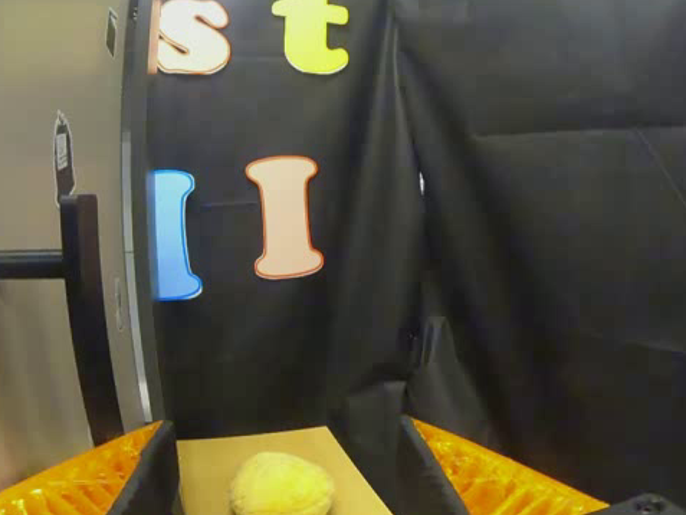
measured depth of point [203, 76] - 36 inches
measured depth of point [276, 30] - 39 inches
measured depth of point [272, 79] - 38 inches
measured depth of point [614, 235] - 25 inches
